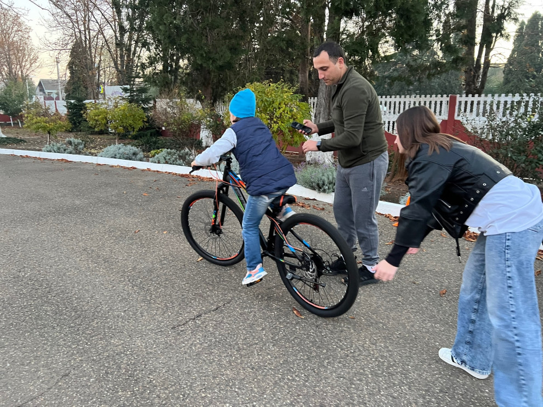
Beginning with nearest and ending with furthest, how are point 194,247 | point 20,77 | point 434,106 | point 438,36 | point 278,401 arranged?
point 278,401 → point 194,247 → point 434,106 → point 438,36 → point 20,77

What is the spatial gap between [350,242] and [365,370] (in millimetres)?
1387

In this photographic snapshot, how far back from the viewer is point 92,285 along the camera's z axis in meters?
3.62

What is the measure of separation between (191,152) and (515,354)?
9.91 meters

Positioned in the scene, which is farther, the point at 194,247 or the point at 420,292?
the point at 194,247

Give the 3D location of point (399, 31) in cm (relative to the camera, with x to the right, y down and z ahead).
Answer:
(324, -435, 992)

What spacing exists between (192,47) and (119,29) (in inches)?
430

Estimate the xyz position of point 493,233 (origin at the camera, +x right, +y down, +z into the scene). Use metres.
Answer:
(1.13, 0.16, 2.00)

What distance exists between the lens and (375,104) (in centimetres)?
328

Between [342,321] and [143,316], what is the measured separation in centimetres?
157

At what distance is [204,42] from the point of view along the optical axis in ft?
38.9

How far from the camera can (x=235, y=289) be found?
3.55 metres

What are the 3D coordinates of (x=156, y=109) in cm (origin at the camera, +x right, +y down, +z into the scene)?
(-366, -297, 1245)

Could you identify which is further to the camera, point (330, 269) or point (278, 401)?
point (330, 269)

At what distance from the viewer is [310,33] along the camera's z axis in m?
12.8

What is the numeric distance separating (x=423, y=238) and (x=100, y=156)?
1079cm

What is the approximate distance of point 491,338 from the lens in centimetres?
234

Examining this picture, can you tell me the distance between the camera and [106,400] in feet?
7.39

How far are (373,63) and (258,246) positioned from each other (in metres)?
9.13

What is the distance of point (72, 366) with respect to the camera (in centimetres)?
253

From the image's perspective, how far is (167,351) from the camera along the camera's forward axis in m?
2.68

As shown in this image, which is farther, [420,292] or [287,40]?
[287,40]

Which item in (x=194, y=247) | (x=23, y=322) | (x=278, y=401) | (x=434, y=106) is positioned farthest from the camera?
(x=434, y=106)
